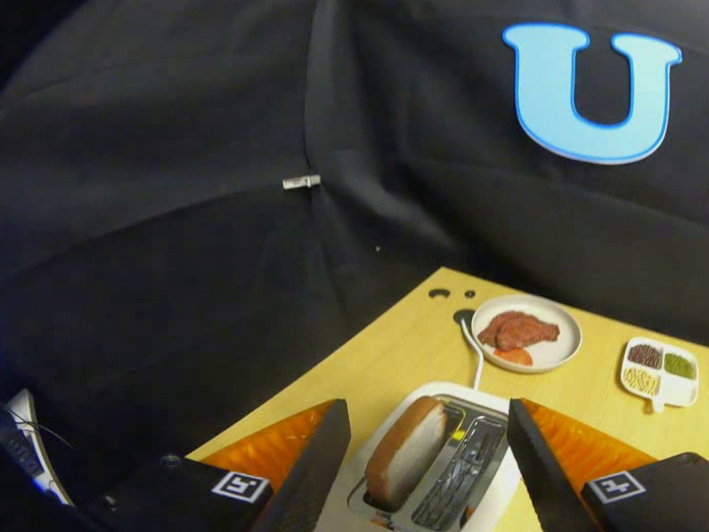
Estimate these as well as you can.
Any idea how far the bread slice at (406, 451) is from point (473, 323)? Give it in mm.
389mm

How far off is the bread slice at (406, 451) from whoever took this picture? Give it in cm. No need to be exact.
The depth is 17cm.

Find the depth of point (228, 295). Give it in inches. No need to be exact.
About 29in from the camera.

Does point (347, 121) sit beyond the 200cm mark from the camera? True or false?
false

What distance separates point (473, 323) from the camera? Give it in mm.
The depth is 520mm.

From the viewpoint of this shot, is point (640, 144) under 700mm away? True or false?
true

